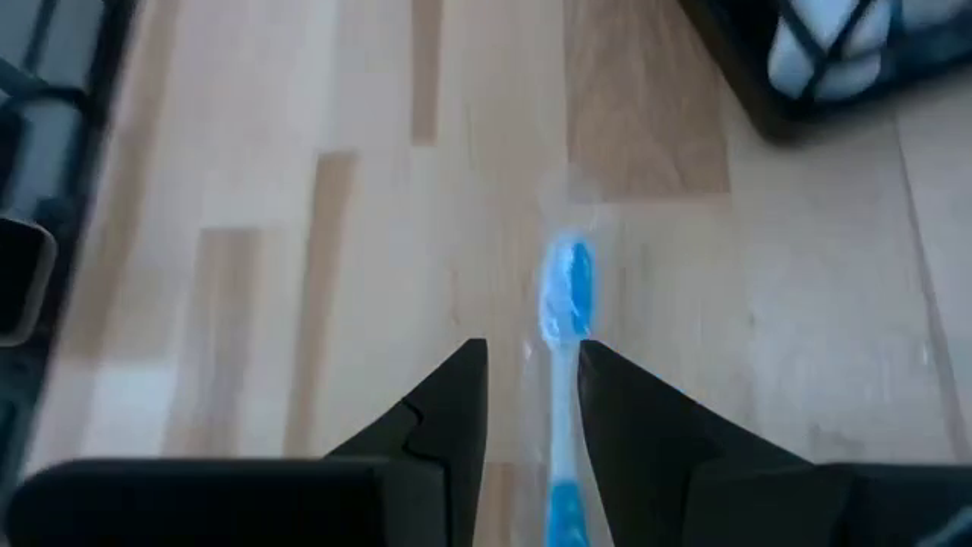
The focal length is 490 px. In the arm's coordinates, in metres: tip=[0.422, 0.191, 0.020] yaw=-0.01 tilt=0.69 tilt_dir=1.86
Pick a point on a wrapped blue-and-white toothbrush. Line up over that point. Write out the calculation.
Wrapped blue-and-white toothbrush: pixel (567, 306)
Going straight down, the gripper lands at: (548, 371)
Error right in the image ≈ 0.007 m
Error up in the image ≈ 0.017 m
Image right, in the arm's axes = (cos(yaw), sin(yaw)) = (cos(-0.01), sin(-0.01)) = (1.000, -0.010)
Image up, in the arm's axes = (-sin(yaw), cos(yaw)) = (0.010, 1.000)
Move = error right × image right + error up × image up = 0.007 × (1.000, -0.010) + 0.017 × (0.010, 1.000) = (0.007, 0.017) m
Target = tip + move = (0.422, 0.191) + (0.007, 0.017) = (0.429, 0.208) m
Length of the move = √(0.007² + 0.017²) = 0.018 m
Lined up before moving (within 0.02 m)? 0.018 < 0.02, so yes
